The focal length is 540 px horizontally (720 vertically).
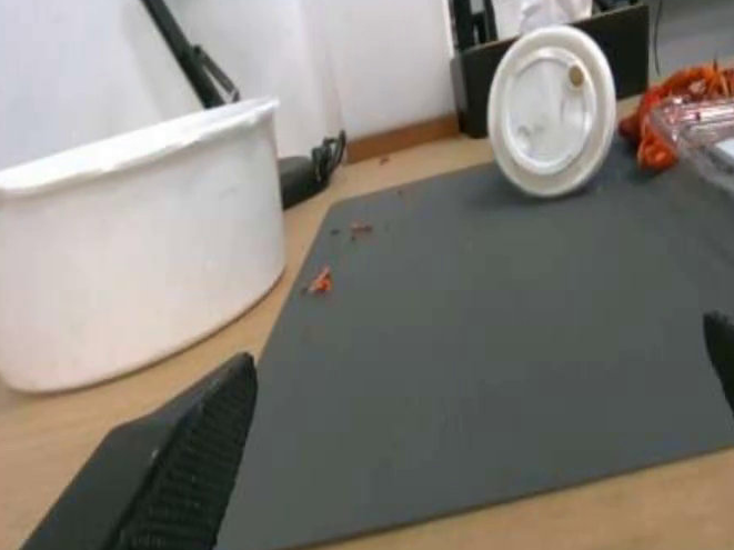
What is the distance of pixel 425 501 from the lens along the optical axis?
0.18 metres

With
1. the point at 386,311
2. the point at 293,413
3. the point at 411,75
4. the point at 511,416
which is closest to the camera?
the point at 511,416

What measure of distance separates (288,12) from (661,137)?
0.52 meters

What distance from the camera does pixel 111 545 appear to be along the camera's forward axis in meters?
0.08

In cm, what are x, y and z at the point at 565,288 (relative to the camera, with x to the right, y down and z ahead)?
(10.3, 0.5, 27.0)

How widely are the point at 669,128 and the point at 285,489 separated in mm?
316

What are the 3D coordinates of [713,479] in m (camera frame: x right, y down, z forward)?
(0.103, 0.045, 0.148)

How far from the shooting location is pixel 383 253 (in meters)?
0.39

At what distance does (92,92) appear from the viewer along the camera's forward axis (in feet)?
2.55

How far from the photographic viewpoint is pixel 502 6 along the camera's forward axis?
686mm

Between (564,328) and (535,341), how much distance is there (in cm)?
1.5

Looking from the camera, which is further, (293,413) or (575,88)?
(575,88)

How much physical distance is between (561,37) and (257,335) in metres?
0.25

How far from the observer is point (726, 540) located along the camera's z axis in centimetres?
13.1

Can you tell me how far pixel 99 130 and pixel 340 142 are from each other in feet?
1.11

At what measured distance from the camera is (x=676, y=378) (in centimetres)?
18.8

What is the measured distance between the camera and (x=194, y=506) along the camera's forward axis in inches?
3.73

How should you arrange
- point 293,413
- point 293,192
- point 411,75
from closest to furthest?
point 293,413
point 293,192
point 411,75

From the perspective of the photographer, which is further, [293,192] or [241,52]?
[241,52]

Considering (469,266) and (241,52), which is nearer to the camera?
(469,266)

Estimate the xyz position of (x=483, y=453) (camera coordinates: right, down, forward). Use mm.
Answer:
(42, 48, 188)

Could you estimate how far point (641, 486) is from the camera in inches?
6.09

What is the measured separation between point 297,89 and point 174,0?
0.17m
